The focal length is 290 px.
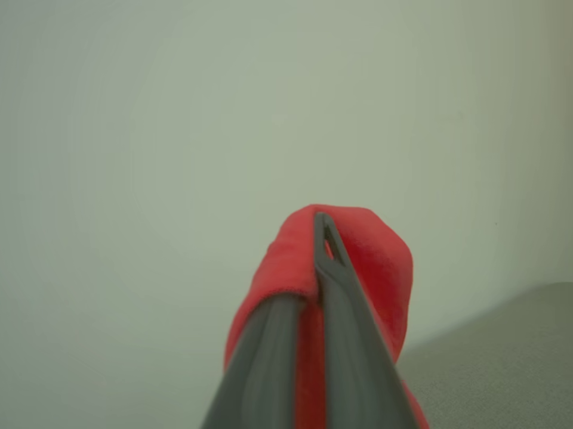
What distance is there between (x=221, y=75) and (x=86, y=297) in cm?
34.0

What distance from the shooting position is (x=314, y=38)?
1.401 ft

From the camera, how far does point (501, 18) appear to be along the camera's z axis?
536 mm

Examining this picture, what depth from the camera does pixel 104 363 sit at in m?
0.404

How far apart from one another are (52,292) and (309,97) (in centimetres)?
43.1

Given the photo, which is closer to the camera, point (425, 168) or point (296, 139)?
point (296, 139)

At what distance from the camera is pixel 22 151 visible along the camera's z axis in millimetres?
343

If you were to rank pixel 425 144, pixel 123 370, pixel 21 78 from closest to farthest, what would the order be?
pixel 21 78 → pixel 123 370 → pixel 425 144

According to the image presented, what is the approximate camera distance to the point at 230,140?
0.412m

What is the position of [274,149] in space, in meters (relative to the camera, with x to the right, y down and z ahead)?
(-0.016, -0.095, 0.435)

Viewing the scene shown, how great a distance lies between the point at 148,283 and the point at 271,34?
0.382 metres

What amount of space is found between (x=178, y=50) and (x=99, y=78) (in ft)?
0.328

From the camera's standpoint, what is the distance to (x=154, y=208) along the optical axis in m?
0.396

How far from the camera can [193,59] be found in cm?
38.1

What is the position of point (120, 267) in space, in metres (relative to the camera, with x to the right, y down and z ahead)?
(-0.216, 0.069, 0.394)

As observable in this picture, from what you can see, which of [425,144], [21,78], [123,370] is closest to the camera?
[21,78]

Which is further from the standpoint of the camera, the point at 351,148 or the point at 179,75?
the point at 351,148

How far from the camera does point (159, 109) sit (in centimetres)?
37.9

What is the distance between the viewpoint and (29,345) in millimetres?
372

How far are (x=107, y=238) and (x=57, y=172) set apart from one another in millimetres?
96

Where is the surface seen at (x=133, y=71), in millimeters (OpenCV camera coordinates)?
(-186, -175, 363)

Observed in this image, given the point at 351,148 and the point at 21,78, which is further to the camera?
the point at 351,148

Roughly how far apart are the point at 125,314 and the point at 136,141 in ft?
0.755
